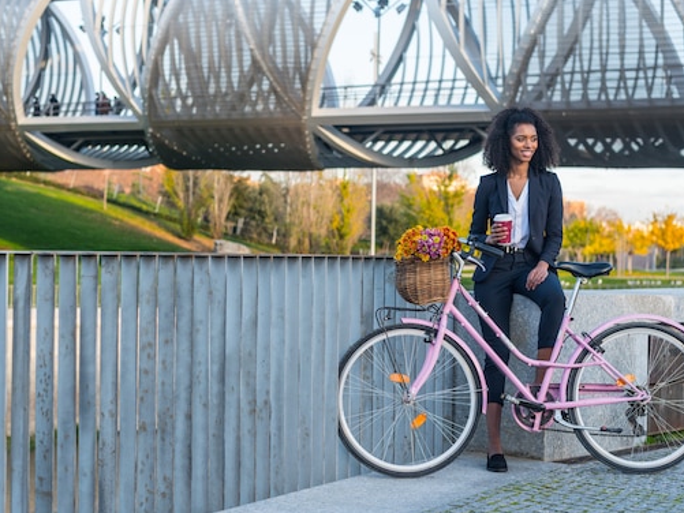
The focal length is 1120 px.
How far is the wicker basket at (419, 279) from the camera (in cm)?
483.2
